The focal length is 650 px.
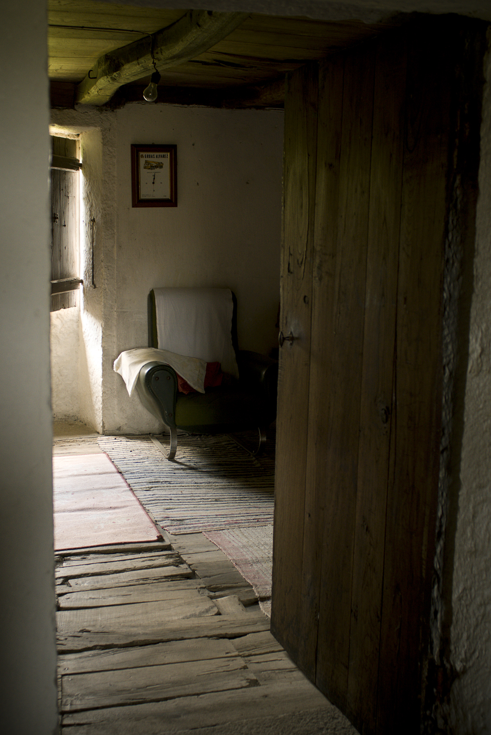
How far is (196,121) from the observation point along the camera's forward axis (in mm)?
4566

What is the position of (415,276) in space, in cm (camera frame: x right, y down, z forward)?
(36, -19, 139)

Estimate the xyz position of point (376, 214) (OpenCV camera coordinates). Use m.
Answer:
(0.31, -0.36, 1.52)

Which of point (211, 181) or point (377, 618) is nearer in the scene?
point (377, 618)

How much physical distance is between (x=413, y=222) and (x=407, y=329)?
23cm

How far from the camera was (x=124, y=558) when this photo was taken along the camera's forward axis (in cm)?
260

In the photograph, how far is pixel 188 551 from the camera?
276 cm

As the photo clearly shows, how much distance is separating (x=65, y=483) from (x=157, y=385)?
79 centimetres

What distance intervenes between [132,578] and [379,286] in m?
1.54

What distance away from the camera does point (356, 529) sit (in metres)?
1.63

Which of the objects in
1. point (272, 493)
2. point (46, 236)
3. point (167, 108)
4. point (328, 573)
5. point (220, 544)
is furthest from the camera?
point (167, 108)

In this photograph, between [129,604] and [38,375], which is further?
[129,604]

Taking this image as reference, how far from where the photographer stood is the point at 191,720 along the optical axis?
1.65 metres

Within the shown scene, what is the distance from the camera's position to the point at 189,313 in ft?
14.9

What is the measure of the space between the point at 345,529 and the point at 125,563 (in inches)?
47.1

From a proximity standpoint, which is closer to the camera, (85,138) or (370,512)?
(370,512)

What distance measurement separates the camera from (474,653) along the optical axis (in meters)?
1.35

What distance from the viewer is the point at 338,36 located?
162 cm

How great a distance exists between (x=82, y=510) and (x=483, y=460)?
220cm

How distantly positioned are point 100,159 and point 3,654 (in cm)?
396

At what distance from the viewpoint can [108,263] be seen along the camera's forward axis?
453 cm

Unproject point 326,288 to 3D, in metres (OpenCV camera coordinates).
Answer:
(0.22, -0.21, 1.74)

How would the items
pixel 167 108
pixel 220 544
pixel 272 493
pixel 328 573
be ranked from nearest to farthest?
pixel 328 573 < pixel 220 544 < pixel 272 493 < pixel 167 108
